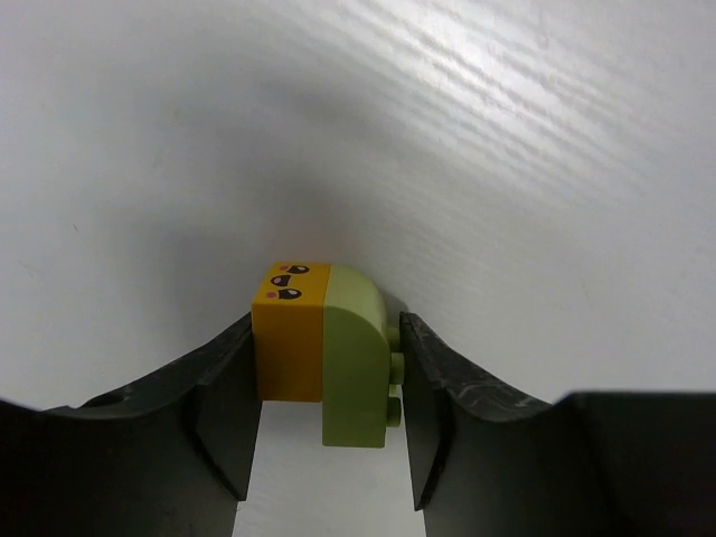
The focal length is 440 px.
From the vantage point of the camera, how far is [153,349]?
160 millimetres

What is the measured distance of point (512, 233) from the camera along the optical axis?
0.141m

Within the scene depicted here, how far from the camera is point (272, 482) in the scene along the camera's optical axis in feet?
0.601

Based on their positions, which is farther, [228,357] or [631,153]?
[631,153]

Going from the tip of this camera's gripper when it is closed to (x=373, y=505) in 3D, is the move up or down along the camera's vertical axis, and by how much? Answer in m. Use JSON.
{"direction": "down", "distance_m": 0.083}

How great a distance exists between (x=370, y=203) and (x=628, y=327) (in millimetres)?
101

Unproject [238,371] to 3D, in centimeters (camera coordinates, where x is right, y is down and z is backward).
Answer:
(-2.7, 2.4, -10.6)

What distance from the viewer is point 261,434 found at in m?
0.173

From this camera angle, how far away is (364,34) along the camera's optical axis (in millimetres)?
120

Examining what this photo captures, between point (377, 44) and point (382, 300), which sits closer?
point (377, 44)

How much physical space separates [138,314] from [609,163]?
0.532 feet

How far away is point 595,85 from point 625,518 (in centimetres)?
12.6

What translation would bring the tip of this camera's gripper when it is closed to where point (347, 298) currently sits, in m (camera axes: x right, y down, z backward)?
(0.005, -0.010, 0.027)

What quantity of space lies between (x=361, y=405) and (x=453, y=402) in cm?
5.7

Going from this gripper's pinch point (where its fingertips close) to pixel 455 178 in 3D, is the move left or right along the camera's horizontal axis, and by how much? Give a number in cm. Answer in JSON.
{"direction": "right", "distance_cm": 3.8}

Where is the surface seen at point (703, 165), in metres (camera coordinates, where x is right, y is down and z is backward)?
(0.107, -0.033, -0.132)

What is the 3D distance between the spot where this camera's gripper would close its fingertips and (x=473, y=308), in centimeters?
4.8

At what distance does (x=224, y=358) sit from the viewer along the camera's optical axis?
3.95 inches

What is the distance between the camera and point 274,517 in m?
0.191

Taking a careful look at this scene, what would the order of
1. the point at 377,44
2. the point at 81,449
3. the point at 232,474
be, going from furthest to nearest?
1. the point at 377,44
2. the point at 232,474
3. the point at 81,449

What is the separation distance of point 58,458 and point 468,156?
12.1cm

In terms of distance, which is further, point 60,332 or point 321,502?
point 321,502

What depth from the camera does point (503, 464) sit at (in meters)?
0.052

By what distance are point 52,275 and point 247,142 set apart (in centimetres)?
8.4

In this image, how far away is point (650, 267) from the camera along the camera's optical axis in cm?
14.4

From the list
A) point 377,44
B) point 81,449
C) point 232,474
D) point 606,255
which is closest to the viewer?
point 81,449

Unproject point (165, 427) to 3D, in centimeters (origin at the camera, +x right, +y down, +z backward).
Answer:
(-2.8, 2.3, -6.5)
